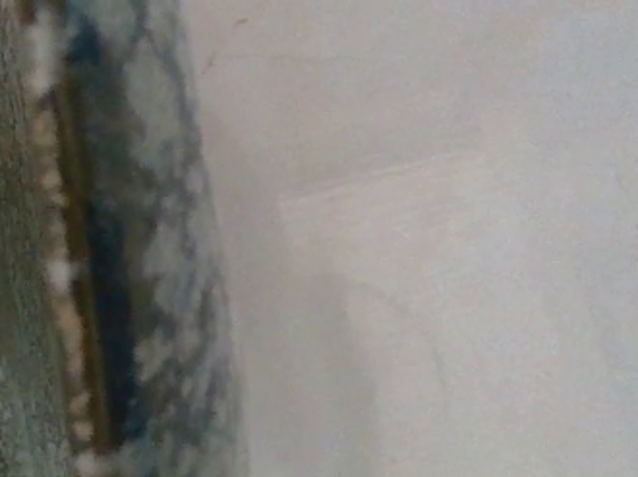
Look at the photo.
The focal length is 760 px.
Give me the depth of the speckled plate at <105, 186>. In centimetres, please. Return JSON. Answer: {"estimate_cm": 5}
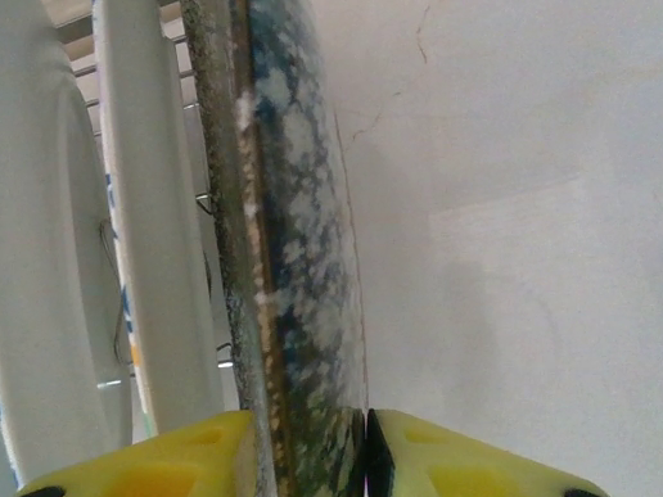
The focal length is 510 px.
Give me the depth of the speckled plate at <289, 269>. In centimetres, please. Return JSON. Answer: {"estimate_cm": 6}
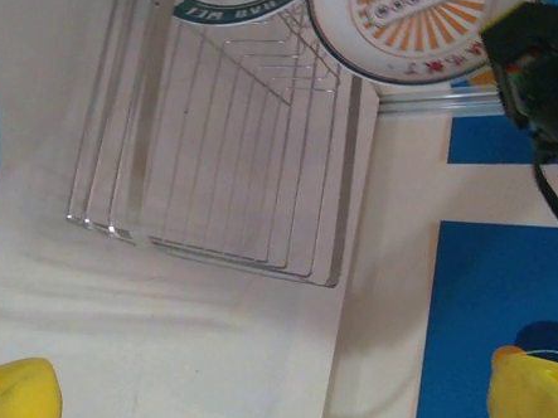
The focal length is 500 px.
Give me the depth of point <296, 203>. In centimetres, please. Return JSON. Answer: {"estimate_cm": 68}
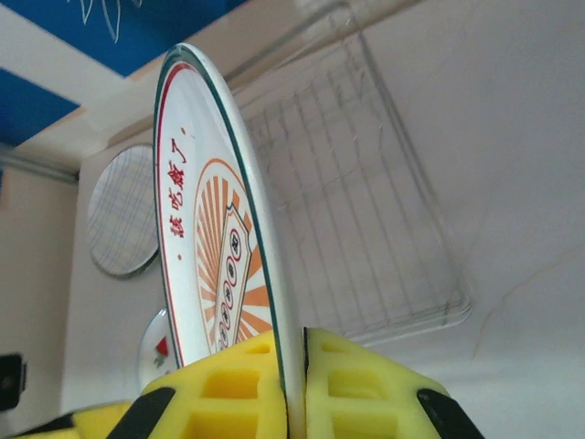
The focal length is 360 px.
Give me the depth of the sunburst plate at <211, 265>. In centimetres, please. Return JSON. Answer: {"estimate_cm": 17}
